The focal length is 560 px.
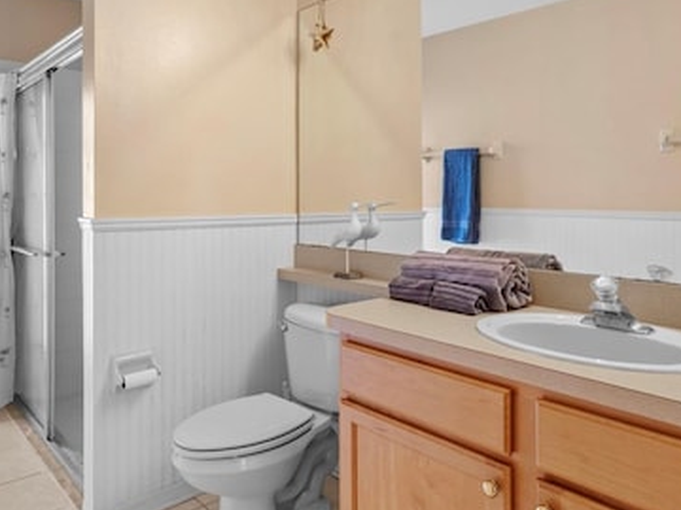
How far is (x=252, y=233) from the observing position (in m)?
2.37

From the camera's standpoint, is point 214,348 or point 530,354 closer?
point 530,354

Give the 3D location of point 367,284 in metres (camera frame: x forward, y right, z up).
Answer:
(2.10, 0.09, -0.10)

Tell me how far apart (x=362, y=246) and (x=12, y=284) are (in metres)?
1.97

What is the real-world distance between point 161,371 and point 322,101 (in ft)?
4.25

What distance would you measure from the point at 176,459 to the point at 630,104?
5.54 ft

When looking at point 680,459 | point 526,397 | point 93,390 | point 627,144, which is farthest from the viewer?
point 93,390

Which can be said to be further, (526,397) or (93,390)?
(93,390)

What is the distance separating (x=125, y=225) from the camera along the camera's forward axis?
6.47ft

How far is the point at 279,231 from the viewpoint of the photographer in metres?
2.47

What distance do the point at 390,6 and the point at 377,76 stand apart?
0.27 m

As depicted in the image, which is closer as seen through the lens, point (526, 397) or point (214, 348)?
point (526, 397)

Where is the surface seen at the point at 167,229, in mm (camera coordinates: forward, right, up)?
(2096, -668, 101)

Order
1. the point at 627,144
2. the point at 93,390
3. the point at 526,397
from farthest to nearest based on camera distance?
the point at 93,390 → the point at 627,144 → the point at 526,397

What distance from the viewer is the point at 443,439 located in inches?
53.7

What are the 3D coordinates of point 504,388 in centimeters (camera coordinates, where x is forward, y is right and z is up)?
(125, 34, -28)

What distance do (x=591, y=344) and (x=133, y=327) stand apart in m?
1.50

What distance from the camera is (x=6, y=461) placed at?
2.45 metres

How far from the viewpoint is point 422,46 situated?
1.98 meters

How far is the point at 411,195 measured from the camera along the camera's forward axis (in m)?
2.04

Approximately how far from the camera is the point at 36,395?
277 centimetres

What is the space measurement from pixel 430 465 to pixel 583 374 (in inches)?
17.9

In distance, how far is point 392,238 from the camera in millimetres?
2141
